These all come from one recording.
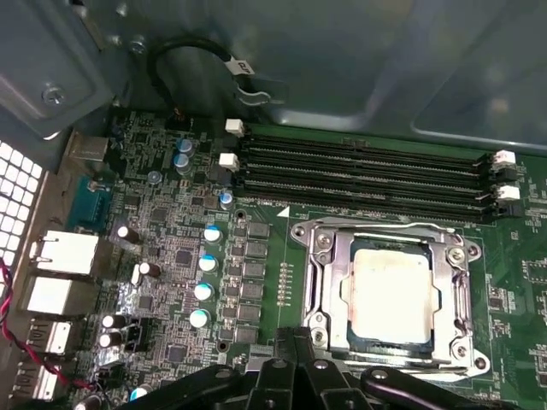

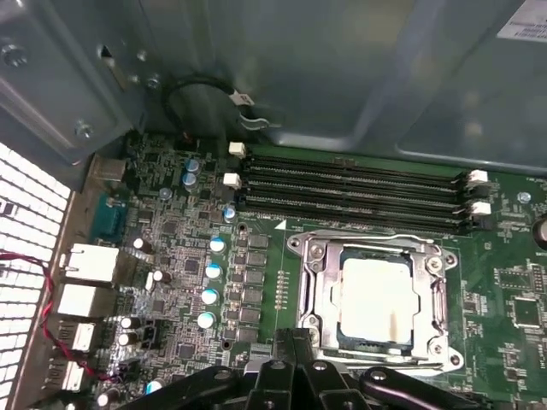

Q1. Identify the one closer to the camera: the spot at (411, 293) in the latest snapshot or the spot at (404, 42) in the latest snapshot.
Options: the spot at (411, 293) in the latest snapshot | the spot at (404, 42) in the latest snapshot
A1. the spot at (404, 42) in the latest snapshot

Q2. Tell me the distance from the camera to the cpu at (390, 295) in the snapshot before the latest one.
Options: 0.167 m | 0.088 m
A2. 0.167 m

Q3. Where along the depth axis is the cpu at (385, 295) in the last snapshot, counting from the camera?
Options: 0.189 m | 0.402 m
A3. 0.189 m

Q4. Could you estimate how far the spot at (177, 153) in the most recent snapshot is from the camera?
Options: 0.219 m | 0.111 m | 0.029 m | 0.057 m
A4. 0.219 m

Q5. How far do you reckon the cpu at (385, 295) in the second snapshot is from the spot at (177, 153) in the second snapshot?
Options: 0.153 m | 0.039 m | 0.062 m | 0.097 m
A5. 0.153 m

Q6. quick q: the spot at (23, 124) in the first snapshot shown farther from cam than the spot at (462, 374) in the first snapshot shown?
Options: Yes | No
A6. No

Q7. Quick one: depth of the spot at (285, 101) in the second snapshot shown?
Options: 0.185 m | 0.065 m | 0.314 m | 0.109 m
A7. 0.185 m

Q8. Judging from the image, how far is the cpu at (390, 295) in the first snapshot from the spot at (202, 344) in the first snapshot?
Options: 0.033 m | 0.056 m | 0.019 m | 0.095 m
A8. 0.095 m

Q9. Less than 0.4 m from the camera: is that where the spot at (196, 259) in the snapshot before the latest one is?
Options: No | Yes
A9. Yes

